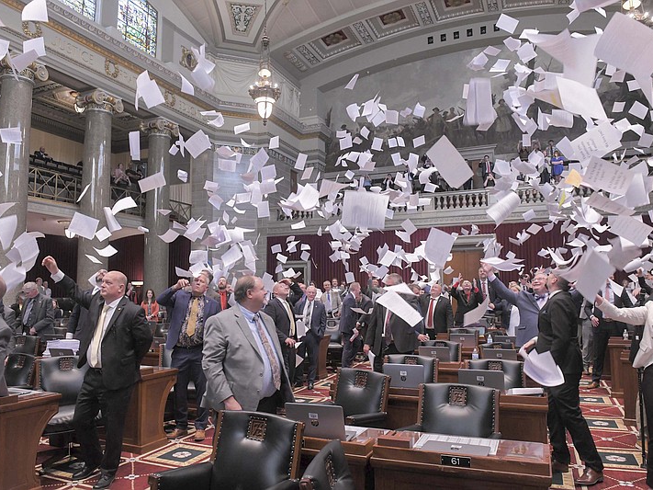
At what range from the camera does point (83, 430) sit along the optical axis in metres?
3.79

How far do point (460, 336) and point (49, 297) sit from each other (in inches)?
257

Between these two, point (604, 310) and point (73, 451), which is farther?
point (73, 451)

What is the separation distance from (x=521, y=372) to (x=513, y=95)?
2289 mm

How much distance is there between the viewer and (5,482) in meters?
3.32

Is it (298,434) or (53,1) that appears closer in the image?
(298,434)

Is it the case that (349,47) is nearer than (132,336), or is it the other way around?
(132,336)

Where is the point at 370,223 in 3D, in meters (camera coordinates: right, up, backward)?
(0.26, 0.12, -3.14)

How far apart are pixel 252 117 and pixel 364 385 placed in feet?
46.1

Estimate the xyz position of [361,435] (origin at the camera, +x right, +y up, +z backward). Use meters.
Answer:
(0.17, -0.94, -2.63)

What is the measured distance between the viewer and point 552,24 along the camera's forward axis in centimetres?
1738

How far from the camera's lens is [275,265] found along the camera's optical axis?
724 inches

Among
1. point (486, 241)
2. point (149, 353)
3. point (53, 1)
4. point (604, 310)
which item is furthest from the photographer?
point (486, 241)

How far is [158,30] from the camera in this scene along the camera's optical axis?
14403 millimetres

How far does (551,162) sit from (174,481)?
46.6ft

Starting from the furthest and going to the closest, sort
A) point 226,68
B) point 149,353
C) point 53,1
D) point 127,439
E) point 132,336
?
point 226,68
point 53,1
point 149,353
point 127,439
point 132,336

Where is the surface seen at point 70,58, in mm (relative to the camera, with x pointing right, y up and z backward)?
(-5453, 3967, -11355)

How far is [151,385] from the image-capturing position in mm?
4663

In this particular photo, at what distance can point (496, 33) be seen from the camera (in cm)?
1794

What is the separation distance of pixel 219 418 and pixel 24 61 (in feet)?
9.00

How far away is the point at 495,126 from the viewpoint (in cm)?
1769

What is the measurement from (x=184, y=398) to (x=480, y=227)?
1210 centimetres

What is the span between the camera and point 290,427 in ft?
7.50
